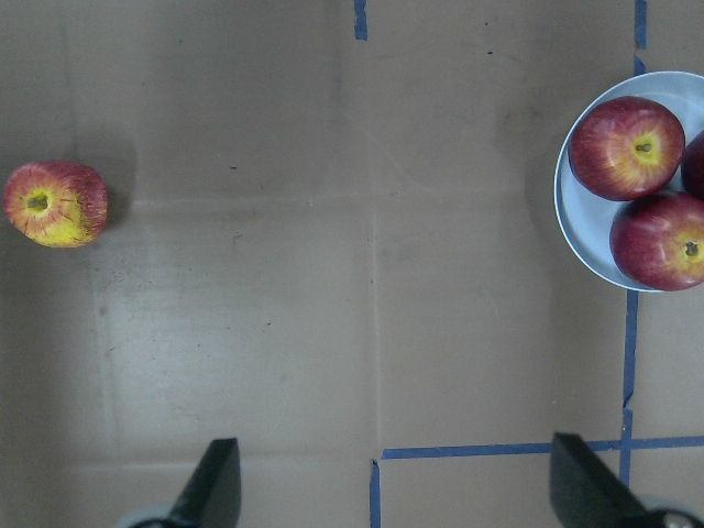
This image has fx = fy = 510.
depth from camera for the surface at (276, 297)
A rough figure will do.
about 46 centimeters

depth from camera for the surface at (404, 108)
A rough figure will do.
about 44 centimeters

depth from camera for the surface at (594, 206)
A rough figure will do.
about 44 centimeters

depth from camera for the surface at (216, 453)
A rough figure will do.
about 14 centimeters

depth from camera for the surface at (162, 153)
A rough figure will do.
about 44 centimeters

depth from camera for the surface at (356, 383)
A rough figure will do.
about 47 centimeters

